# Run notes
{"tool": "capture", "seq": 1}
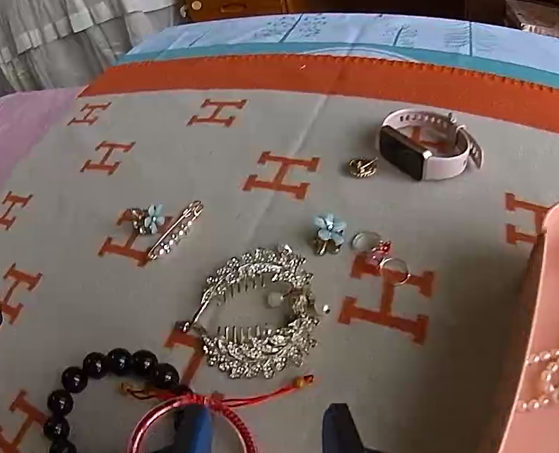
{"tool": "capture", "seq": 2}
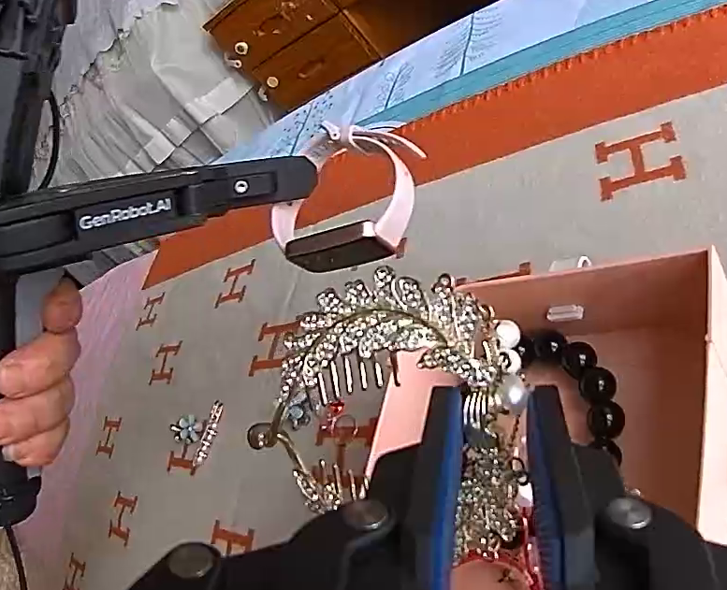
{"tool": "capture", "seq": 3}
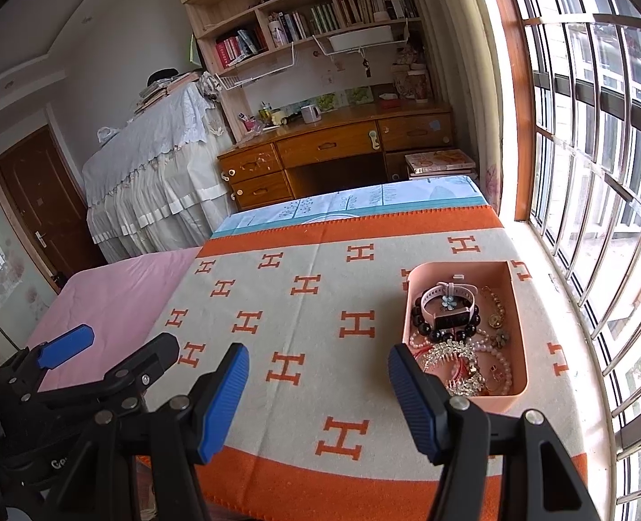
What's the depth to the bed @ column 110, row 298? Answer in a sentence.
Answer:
Looking through the camera, the bed @ column 110, row 298 is about 91.0 centimetres away.
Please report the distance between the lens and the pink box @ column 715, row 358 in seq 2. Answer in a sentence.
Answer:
The scene depth at the pink box @ column 715, row 358 in seq 2 is 14.5 centimetres.
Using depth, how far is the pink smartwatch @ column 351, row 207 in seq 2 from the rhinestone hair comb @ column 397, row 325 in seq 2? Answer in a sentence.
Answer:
Taking depth into account, the pink smartwatch @ column 351, row 207 in seq 2 and the rhinestone hair comb @ column 397, row 325 in seq 2 are 29.3 centimetres apart.
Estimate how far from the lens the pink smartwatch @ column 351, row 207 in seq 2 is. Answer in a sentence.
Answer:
From where the picture was taken, the pink smartwatch @ column 351, row 207 in seq 2 is about 42.6 centimetres away.
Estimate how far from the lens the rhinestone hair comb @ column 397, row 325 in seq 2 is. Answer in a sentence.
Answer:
The image puts the rhinestone hair comb @ column 397, row 325 in seq 2 at a depth of 14.3 centimetres.
